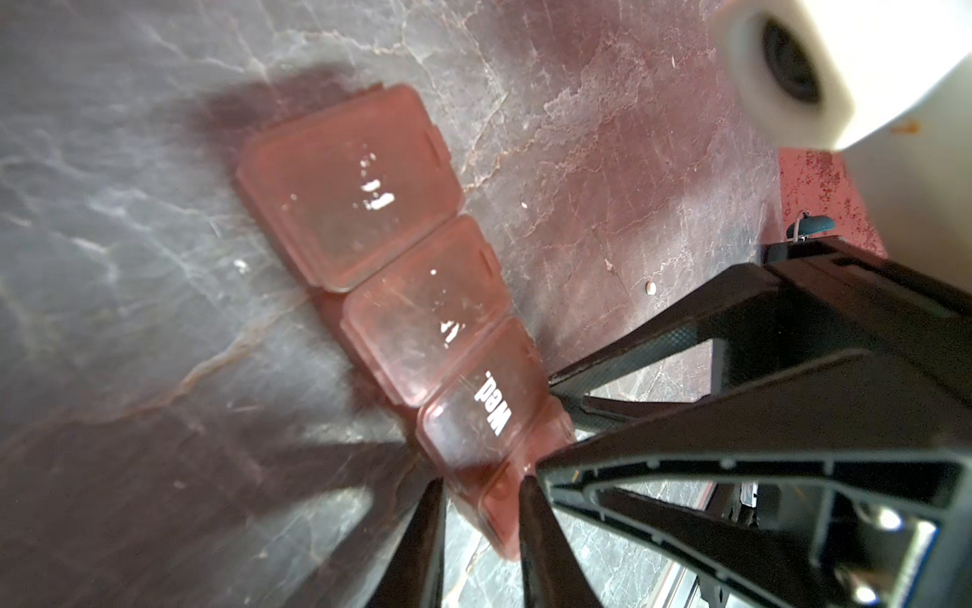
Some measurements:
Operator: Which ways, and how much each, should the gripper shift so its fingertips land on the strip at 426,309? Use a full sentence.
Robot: From the current fingertip position, the strip at 426,309 is reached by moving 0.012 m to the left, 0.052 m up and 0.006 m forward.
